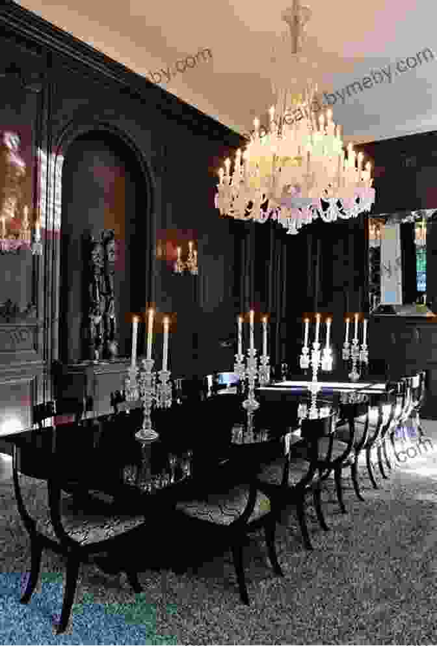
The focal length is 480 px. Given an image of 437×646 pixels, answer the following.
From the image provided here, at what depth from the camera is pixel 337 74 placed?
5723 millimetres

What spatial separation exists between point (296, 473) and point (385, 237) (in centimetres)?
525

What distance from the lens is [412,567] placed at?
2557 millimetres

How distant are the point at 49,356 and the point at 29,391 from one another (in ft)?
1.19

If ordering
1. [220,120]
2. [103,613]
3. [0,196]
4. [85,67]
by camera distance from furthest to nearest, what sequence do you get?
1. [220,120]
2. [85,67]
3. [0,196]
4. [103,613]

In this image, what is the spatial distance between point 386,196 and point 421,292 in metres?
1.54

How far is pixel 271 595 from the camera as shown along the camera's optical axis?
7.35ft

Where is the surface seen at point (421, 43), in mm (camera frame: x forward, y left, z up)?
(5020, -2103, 2903)

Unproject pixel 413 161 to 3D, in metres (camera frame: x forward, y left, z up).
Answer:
(7.10, -2.86, 2.37)

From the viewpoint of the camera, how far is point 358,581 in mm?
2387

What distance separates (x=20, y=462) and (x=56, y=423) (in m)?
1.71

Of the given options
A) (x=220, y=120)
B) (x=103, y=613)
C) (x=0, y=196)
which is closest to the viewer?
(x=103, y=613)

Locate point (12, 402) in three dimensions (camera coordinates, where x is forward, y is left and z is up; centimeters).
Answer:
(420, 179, -69)

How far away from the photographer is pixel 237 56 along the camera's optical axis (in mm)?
5332

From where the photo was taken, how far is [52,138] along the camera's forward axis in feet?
15.0

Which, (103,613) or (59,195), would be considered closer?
(103,613)

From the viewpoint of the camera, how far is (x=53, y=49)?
4.52 meters

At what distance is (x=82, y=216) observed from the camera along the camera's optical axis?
207 inches

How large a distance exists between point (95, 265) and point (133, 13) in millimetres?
2438

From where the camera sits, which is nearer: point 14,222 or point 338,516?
point 338,516

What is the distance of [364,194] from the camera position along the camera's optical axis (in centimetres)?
445

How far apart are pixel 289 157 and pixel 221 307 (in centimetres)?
317

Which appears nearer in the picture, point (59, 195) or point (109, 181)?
point (59, 195)
